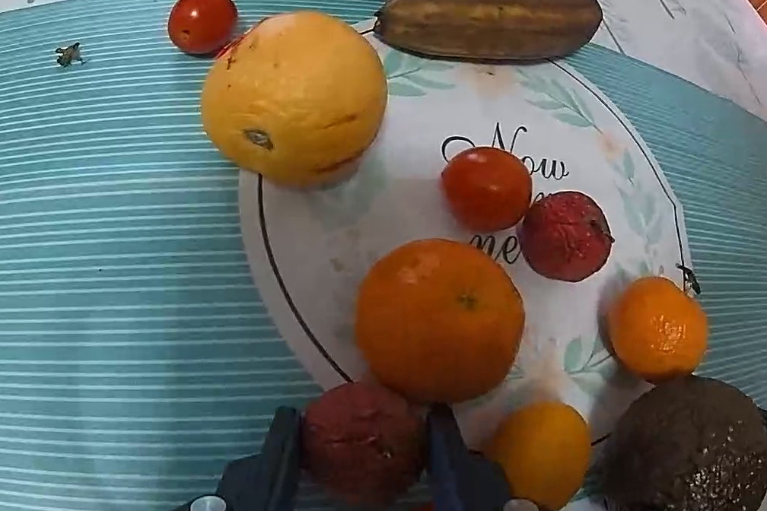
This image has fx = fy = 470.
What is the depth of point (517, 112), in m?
0.184
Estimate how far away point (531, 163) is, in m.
0.176
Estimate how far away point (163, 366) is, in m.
0.127
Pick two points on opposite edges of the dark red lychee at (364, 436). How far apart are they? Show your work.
Real span ~ 3.2 cm
Edges: (364, 379), (364, 505)
Span in the image = 505 - 379 = 126 px
